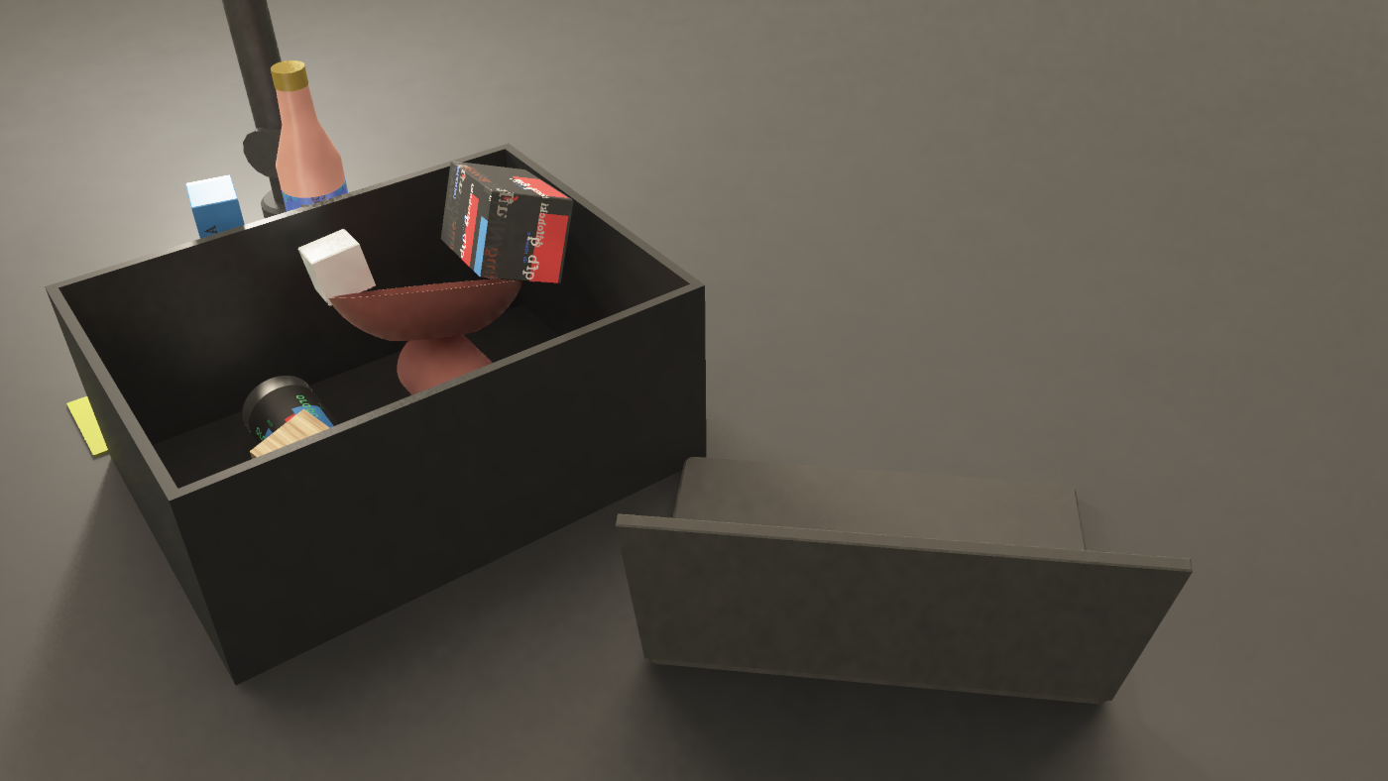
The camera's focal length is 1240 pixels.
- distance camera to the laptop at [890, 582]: 71 centimeters
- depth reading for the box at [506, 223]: 95 centimeters
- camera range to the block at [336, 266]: 100 centimeters
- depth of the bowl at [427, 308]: 92 centimeters
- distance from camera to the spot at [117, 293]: 97 centimeters
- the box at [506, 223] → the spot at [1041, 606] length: 48 centimeters
